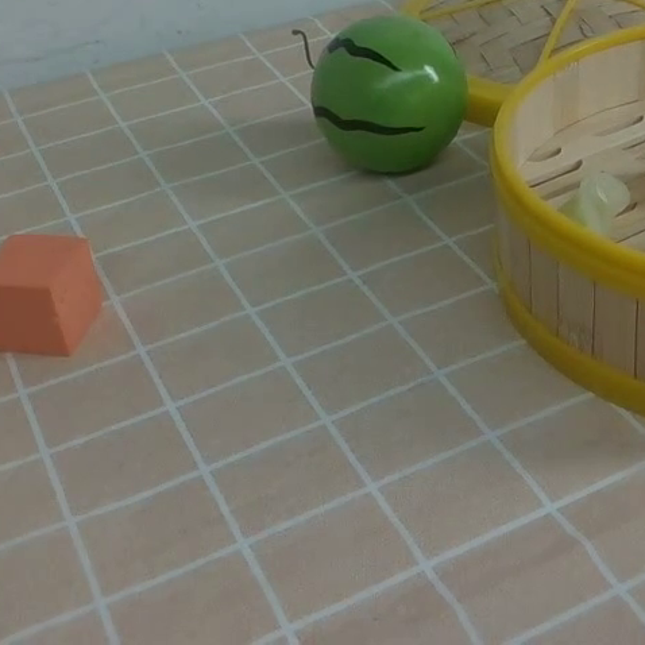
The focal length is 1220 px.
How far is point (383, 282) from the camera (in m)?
0.523
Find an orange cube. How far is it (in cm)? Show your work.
Location: (38, 282)
Opposite edges: (36, 235), (36, 354)
Size in pixels = 354 - 235 = 119 px
Real size ≈ 4.9 cm
Distance from the camera = focal length * real size / size in pixels = 1220 * 4.9 / 119 = 50.2 cm
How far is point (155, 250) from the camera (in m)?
0.560
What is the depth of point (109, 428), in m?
0.458
